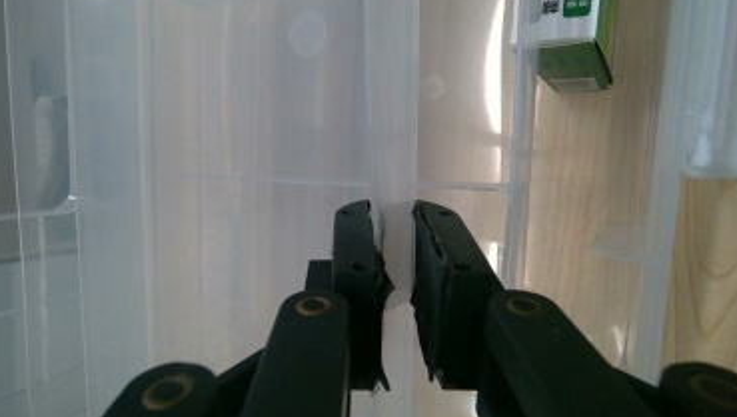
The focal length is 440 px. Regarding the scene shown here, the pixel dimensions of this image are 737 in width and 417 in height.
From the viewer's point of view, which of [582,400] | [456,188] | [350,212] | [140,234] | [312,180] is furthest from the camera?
[456,188]

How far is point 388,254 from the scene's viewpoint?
114mm

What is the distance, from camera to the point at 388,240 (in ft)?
0.38

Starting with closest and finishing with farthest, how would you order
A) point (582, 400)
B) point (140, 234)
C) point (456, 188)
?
point (582, 400) < point (140, 234) < point (456, 188)

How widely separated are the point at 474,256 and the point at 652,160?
0.18 m

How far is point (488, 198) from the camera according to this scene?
0.27m

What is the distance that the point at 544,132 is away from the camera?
0.802ft

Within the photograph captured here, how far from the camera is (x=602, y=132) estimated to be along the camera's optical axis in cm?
23.0

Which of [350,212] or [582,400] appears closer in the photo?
[582,400]

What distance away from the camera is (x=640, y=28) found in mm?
219

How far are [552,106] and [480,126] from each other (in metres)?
0.04

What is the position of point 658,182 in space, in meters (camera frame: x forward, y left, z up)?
(0.220, -0.143, 0.013)

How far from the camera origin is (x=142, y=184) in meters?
0.24

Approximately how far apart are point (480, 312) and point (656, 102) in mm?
197

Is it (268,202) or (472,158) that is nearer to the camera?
(268,202)

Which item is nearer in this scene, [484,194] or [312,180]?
[312,180]

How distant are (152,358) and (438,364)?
0.23 metres

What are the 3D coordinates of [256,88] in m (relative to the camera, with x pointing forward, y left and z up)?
(0.212, 0.056, 0.059)

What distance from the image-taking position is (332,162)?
0.19m

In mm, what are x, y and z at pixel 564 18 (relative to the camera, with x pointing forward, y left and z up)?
(150, -66, 64)

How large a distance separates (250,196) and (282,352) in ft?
0.55

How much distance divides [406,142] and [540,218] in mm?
159

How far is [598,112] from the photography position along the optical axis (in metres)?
0.23
